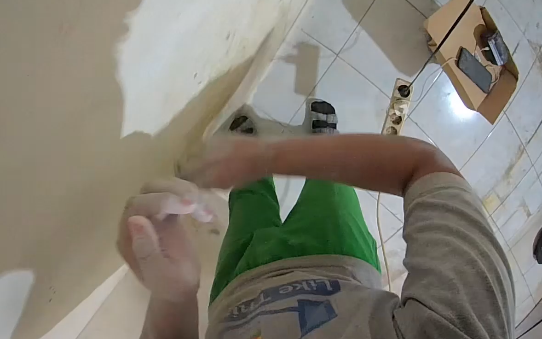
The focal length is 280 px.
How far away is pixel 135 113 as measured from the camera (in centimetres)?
25.4

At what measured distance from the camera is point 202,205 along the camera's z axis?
22.4cm

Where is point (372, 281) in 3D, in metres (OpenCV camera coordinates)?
(0.189, 0.191, 0.453)

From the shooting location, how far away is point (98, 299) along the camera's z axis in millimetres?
702

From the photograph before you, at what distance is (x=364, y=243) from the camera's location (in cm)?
52.8

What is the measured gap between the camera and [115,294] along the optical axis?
74.7 cm

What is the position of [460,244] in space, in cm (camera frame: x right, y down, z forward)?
(17.6, 6.2, 20.8)

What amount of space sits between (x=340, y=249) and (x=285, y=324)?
242mm

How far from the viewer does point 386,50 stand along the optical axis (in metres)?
0.961

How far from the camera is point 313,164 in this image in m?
0.380

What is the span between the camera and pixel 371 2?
2.984 ft

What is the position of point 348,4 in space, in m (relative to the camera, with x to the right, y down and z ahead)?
(0.333, -0.634, 0.942)

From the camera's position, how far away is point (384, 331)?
7.60 inches
